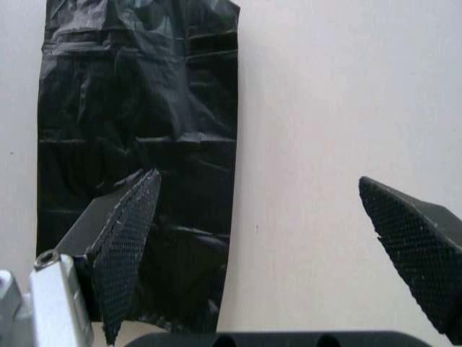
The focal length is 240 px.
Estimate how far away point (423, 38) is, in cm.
35.6
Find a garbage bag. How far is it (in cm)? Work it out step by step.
Location: (138, 88)
Edge pixels: (38, 163), (234, 166)
Size in the image = sqrt((234 - 38)**2 + (166 - 163)**2) = 196 px
Real size ~ 32.6 cm
Depth = focal length * real size / size in the image = 240 * 32.6 / 196 = 39.9 cm
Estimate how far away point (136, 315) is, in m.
0.405
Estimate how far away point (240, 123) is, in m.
0.402
